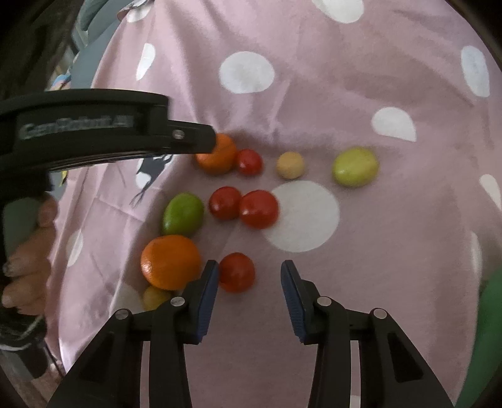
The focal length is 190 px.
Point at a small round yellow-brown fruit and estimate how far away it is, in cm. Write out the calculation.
Location: (290, 166)
Opposite edges: (276, 165), (304, 165)
Size in pixels = 304 - 276 = 28 px
True size ≈ 2.6 cm
Distance = focal length × true size / size in pixels = 190 × 2.6 / 28 = 17.6 cm
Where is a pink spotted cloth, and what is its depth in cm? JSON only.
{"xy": [354, 89], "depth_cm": 17.4}
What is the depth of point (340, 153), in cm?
15.0
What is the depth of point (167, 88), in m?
0.204
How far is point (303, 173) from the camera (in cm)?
17.2
